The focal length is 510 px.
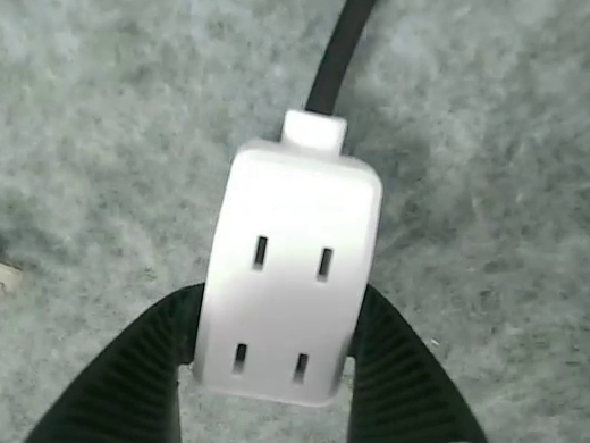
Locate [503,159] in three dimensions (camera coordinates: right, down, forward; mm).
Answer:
(46, -14, 114)

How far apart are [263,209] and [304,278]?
0.016 meters

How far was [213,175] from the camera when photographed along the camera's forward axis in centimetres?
11.9

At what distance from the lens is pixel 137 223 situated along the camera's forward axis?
0.126 m

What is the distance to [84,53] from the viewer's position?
0.107m

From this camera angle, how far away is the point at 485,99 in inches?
4.24

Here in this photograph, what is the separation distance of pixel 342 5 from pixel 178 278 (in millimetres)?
77

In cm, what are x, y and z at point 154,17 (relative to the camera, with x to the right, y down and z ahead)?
(-2.8, -4.1, 10.3)

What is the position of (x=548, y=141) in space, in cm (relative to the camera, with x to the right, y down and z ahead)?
(5.5, -1.7, 11.1)

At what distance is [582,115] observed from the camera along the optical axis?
108 millimetres

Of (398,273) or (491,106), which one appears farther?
(398,273)

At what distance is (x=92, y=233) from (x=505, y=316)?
0.107 meters

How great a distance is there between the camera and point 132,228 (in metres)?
0.127

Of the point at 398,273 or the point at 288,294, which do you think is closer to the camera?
the point at 288,294

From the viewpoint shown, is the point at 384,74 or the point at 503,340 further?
the point at 503,340

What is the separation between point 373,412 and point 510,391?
0.248 ft

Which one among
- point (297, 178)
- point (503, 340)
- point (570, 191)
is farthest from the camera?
point (503, 340)

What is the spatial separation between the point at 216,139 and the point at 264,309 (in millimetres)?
40

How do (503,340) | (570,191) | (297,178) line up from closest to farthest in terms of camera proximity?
(297,178), (570,191), (503,340)

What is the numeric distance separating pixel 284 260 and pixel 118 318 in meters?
0.065

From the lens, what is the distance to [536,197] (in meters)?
0.117

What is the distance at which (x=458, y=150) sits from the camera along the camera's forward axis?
0.113m

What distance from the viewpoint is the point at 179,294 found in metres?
0.115
